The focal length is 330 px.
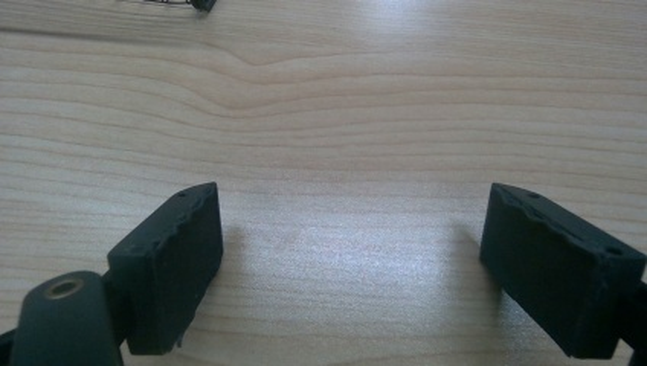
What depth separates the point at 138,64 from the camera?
146mm

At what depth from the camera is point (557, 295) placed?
0.066 m

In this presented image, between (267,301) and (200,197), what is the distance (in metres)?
0.040

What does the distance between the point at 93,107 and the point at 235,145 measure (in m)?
0.064

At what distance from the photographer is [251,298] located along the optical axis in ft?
0.324

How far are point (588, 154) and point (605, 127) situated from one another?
1.7 centimetres

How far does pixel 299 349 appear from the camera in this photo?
0.302 feet

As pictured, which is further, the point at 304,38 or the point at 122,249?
the point at 304,38

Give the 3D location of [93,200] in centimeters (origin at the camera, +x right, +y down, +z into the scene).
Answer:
(-8.0, 0.6, 11.5)

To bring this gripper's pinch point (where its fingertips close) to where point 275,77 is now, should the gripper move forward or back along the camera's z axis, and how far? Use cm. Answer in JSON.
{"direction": "forward", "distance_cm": 2.9}

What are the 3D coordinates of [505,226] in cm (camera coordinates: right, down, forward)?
(4.4, 1.1, 7.9)

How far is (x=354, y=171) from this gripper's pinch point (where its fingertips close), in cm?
1.3

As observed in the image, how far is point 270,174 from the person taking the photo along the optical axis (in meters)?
0.119

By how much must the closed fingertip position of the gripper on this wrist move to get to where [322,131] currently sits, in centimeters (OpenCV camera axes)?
(-0.9, -2.6, 1.5)

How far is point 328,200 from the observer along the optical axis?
11.4 cm

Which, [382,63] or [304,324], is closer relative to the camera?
[304,324]

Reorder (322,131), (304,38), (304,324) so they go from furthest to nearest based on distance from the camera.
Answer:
1. (304,38)
2. (322,131)
3. (304,324)

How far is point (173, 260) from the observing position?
6.4 centimetres

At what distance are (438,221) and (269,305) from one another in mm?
60

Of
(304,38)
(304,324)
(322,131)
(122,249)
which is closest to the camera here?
(122,249)

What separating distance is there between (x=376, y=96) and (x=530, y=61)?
0.072m

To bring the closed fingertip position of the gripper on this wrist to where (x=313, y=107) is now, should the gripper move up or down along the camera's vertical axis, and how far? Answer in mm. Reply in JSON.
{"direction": "up", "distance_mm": 37}

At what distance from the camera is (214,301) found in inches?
3.87

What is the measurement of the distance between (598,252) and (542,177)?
68mm

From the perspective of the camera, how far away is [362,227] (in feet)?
0.357

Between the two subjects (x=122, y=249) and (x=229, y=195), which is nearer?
(x=122, y=249)

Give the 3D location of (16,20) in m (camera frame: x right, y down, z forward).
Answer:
(-0.147, -0.078, 0.159)
